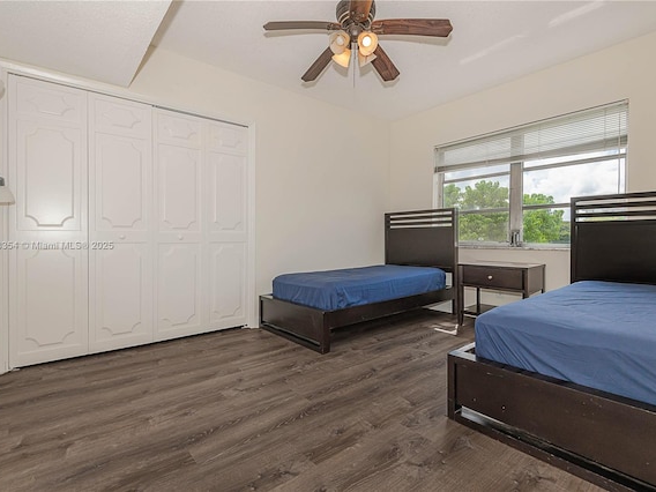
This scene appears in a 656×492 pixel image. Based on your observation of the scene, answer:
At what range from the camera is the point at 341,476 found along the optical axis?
4.54ft

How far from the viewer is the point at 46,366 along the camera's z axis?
2.62m

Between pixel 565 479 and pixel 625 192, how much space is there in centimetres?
273

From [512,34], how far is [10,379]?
4640 mm

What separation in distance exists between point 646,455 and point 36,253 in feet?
12.3

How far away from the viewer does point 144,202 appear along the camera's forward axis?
3067 mm

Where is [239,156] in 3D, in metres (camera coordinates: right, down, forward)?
(-0.95, -0.96, 3.62)

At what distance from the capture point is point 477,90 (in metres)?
3.91

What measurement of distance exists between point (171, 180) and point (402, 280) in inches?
97.3

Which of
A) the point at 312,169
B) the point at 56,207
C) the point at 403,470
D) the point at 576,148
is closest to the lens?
the point at 403,470

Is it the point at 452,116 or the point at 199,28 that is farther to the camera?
the point at 452,116

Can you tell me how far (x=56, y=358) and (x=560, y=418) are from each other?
11.1 ft

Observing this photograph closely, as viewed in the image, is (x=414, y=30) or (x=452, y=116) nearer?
(x=414, y=30)

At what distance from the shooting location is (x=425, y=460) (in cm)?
147

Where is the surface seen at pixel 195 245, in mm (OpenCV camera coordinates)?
(-1315, -6, 3366)

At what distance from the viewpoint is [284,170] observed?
392 cm

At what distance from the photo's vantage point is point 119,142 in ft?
9.64

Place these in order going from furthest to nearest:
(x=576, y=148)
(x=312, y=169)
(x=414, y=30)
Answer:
(x=312, y=169)
(x=576, y=148)
(x=414, y=30)

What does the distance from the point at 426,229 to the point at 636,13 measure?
8.68 ft

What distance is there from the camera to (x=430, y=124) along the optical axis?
449cm

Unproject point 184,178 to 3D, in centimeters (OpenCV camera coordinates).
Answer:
(-139, -66, 328)

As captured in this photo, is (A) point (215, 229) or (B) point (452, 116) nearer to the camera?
(A) point (215, 229)

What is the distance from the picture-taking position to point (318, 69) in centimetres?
270
